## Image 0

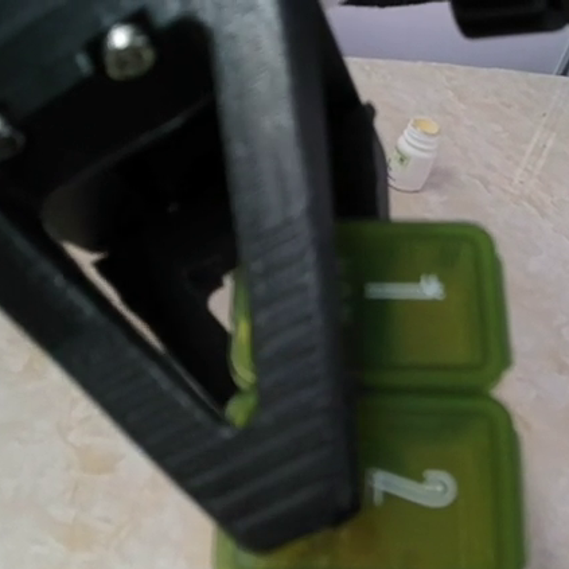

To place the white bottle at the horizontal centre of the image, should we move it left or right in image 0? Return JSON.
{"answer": "left"}
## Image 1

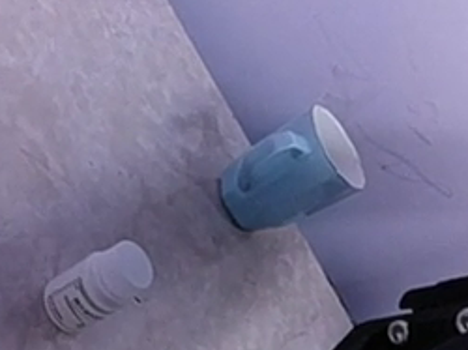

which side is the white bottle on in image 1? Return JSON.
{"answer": "left"}
